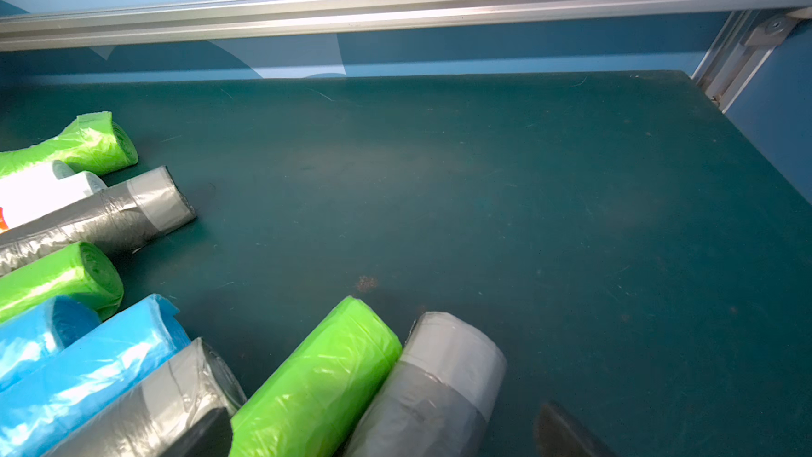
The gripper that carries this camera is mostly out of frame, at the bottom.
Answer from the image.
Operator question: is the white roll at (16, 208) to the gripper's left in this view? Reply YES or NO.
YES

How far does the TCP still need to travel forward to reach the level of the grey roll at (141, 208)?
I'd say 16.1 centimeters.

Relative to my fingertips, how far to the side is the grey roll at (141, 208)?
17.8 centimeters to the left, more or less.

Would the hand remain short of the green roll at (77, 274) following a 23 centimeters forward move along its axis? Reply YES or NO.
NO

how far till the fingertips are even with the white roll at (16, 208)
Roughly 16.3 centimeters ahead of the tips.

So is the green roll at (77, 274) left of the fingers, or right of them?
Confirmed: left.

